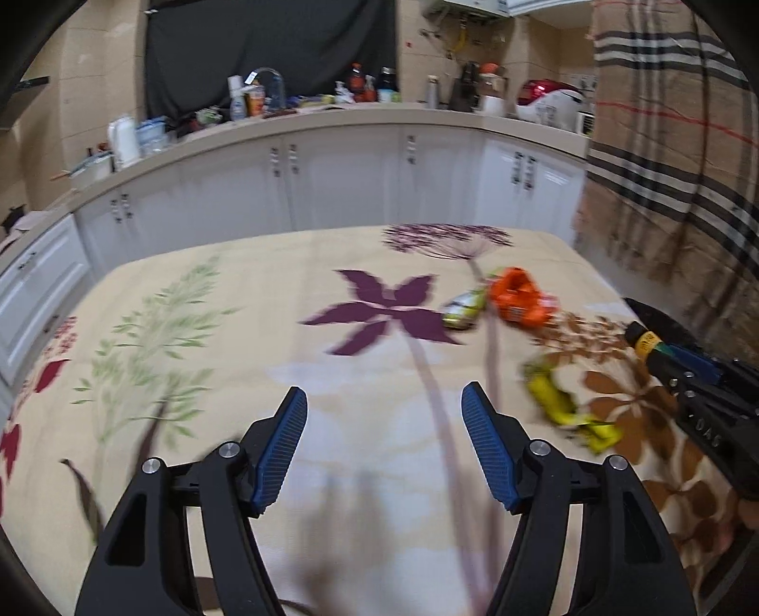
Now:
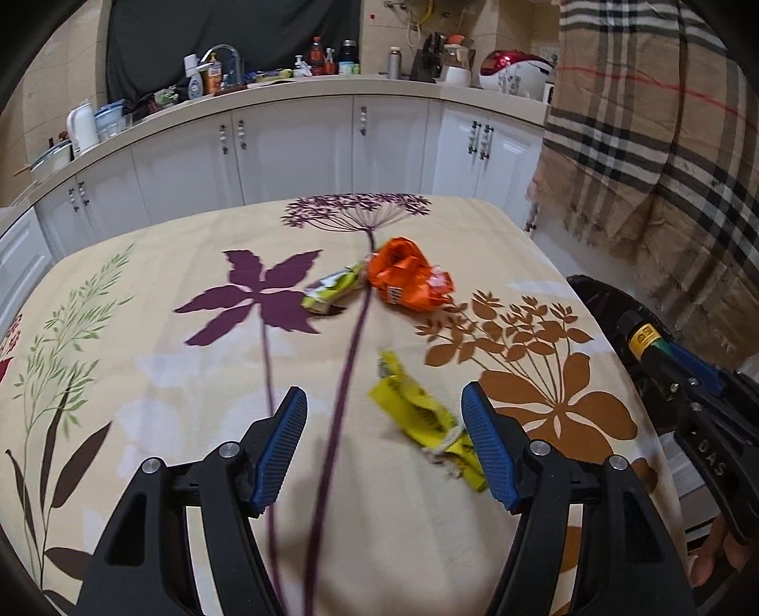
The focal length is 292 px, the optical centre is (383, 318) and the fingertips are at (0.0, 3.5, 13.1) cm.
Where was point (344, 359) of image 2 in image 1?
[486, 365]
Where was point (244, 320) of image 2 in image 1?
[384, 332]
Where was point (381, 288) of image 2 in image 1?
[502, 308]
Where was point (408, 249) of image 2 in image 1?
[526, 277]
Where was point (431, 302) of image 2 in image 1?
[545, 319]
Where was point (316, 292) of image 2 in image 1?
[458, 310]
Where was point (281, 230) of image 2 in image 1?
[387, 253]
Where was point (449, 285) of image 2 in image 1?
[556, 306]
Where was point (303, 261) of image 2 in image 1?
[420, 283]
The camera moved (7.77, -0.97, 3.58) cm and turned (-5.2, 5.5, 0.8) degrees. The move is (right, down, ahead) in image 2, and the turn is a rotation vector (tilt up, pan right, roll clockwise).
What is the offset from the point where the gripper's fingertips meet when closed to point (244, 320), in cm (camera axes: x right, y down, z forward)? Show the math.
In image 1: (384, 332)
Lens distortion: too large to triangulate
Estimated depth ≈ 18.7 cm
Right of the camera ≈ -9.8 cm
Down from the camera ≈ 0.1 cm
Offset = (right, down, depth) − fingertips = (-9.8, 0.1, 18.7) − (0.0, 3.5, 13.1) = (-9.8, -3.4, 5.6) cm
Is that point where the fingertips would close? no
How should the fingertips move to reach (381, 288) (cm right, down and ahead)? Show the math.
In image 1: (502, 308)
Lens distortion: too large to triangulate
Estimated depth ≈ 19.8 cm
Right of the camera = (x − centre x) × depth / focal length = (381 − 383) × 19.8 / 292 = -0.1 cm
Down from the camera = (y − centre y) × depth / focal length = (288 − 318) × 19.8 / 292 = -2.0 cm
Offset = (right, down, depth) − fingertips = (-0.1, -2.0, 19.8) − (0.0, 3.5, 13.1) = (-0.1, -5.5, 6.7) cm
Is that point where the fingertips would close? no
